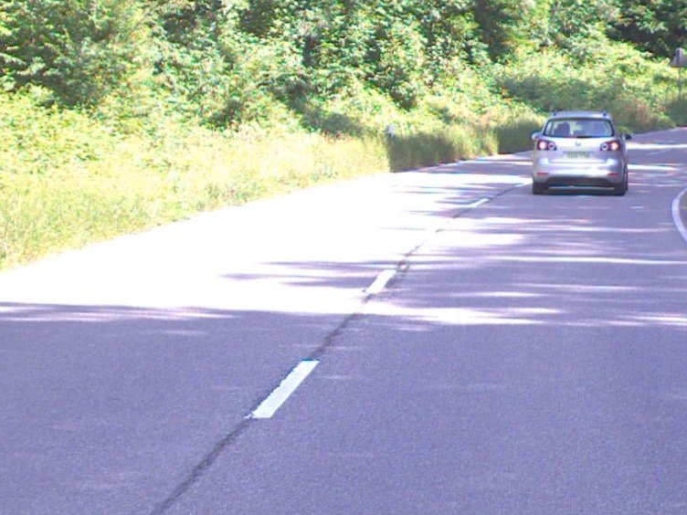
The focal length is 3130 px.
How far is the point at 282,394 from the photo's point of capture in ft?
59.9

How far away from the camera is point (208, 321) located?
24377 millimetres

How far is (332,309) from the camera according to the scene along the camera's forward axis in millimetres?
25960

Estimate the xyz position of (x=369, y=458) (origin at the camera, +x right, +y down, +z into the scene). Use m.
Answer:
(0.12, 0.94, 14.77)

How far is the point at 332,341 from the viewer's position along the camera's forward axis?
74.2 ft

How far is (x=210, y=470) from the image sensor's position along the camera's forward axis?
14.2 m

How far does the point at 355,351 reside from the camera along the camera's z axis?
2167 cm

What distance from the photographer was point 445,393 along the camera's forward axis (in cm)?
1848

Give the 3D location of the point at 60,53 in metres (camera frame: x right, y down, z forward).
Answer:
(-4.92, -3.54, 54.94)

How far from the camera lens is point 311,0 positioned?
7432 cm

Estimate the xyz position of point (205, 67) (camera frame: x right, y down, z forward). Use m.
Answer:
(-2.87, -3.92, 65.15)

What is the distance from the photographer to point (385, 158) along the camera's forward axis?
66.8 metres
